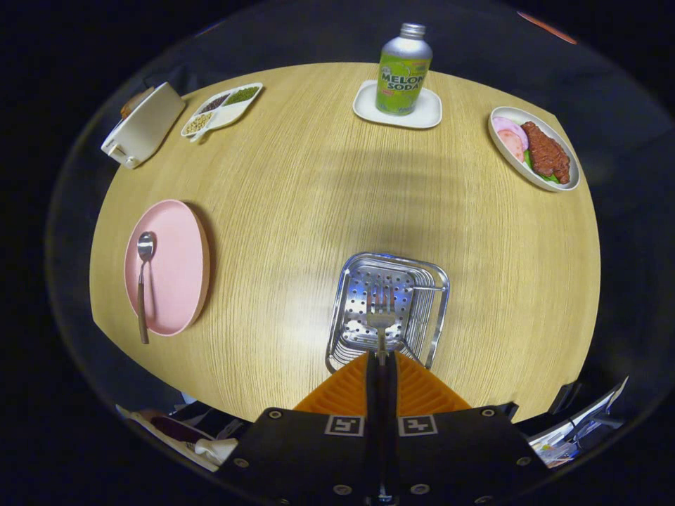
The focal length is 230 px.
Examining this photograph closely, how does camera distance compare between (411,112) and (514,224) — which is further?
(411,112)

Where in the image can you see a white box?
(141, 126)

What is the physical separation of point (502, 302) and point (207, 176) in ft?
1.479

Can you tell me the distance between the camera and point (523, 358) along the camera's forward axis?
193 mm

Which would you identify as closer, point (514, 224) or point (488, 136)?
point (514, 224)

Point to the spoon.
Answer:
(142, 280)

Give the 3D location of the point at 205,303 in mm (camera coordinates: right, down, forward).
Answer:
(-174, 71, 257)

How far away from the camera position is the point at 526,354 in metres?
0.193

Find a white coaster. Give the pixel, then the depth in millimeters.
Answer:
[429,112], 271 millimeters

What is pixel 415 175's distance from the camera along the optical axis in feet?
0.846

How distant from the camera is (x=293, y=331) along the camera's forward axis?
0.785 ft

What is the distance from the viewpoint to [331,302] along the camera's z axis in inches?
9.48

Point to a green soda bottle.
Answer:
(403, 69)

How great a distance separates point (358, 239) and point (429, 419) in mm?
213

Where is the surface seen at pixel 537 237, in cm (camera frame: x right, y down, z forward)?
(26.3, -2.9, 22.2)

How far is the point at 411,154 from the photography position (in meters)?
0.265

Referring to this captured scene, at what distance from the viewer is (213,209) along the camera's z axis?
281 mm

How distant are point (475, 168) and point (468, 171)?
15 millimetres

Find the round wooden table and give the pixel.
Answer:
(320, 183)

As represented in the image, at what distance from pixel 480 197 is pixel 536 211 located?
0.097 meters

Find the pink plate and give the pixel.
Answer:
(176, 270)

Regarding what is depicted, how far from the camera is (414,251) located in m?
0.240

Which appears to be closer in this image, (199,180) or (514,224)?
(514,224)
